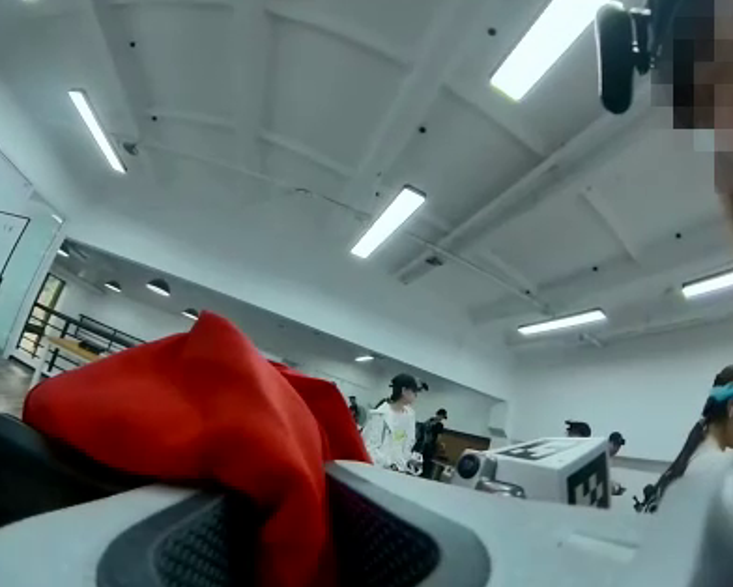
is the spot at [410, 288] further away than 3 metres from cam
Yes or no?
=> yes
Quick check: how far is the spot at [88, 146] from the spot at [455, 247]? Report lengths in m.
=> 5.31 metres
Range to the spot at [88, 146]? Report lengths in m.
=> 2.56 metres
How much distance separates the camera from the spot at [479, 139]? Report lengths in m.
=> 2.65 metres
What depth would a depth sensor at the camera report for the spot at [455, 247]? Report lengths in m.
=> 3.88 metres
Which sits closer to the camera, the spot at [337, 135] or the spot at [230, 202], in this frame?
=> the spot at [337, 135]
